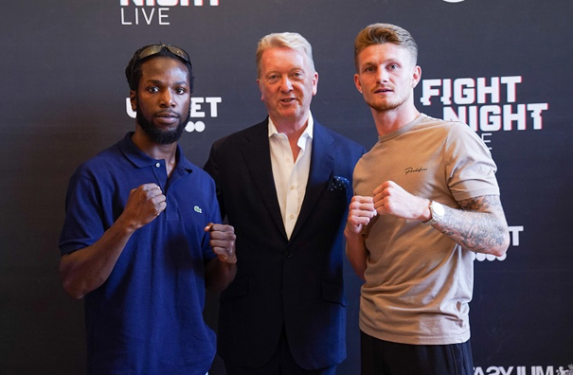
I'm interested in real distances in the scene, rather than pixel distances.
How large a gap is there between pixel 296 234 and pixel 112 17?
139 centimetres

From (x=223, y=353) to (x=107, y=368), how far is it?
0.59m

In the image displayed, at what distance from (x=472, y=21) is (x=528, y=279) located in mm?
1266

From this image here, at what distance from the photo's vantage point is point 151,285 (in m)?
1.70

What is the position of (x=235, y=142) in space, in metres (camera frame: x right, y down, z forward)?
(-0.21, -0.18, 2.25)

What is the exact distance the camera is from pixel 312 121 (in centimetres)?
222

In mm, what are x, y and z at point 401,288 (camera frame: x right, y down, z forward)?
(368, 324, 1755)

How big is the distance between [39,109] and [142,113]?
3.39ft

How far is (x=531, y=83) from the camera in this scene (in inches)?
102

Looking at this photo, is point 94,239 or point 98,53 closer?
point 94,239

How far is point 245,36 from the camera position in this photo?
260 centimetres

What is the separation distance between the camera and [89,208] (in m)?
1.65

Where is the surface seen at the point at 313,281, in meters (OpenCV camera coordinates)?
(0.10, 0.36, 2.09)

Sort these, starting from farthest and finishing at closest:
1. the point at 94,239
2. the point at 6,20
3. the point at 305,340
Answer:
the point at 6,20
the point at 305,340
the point at 94,239

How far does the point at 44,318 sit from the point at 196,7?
1.65 m

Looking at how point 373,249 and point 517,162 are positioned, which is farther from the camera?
point 517,162

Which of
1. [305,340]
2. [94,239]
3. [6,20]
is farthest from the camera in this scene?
[6,20]

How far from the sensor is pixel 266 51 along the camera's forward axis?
2.20 meters

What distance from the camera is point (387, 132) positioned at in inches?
75.6

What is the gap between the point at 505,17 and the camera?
260 cm

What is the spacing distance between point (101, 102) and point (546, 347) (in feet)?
7.97

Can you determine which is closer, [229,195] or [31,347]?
[229,195]

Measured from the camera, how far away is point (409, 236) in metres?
1.77
